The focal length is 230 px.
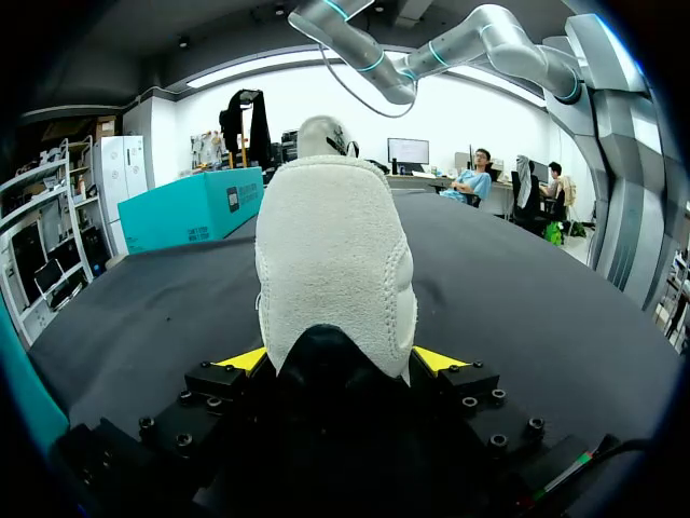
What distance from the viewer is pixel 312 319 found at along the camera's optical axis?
7.4cm

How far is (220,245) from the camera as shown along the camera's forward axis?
0.37 m

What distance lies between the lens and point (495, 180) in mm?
2596

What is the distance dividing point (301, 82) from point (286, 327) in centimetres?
354.4

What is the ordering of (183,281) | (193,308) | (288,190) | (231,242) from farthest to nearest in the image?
(231,242)
(183,281)
(193,308)
(288,190)

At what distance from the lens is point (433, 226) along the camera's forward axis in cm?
41.8

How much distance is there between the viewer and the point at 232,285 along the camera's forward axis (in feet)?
0.79

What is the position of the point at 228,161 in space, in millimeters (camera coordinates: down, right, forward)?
(-1320, -1475, 2437)

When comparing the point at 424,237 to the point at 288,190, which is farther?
the point at 424,237

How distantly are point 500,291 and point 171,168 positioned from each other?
158.60 inches

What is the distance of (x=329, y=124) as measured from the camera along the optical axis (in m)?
0.14

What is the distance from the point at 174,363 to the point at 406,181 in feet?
9.23

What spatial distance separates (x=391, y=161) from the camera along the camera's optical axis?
2821 mm

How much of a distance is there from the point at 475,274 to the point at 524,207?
8.911 ft

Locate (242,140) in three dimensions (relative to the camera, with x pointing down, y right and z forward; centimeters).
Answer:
(-137.7, -112.7, 209.0)

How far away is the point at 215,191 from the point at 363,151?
2930 mm

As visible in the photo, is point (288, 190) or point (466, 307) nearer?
point (288, 190)

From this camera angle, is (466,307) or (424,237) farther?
(424,237)

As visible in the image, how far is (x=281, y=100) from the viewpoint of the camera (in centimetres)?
252.1

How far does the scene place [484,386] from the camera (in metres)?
0.06

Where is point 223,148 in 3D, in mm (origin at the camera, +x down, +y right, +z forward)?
(-1738, -1790, 2754)

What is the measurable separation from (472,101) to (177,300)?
13.647 ft

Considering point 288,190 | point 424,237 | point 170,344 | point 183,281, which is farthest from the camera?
point 424,237
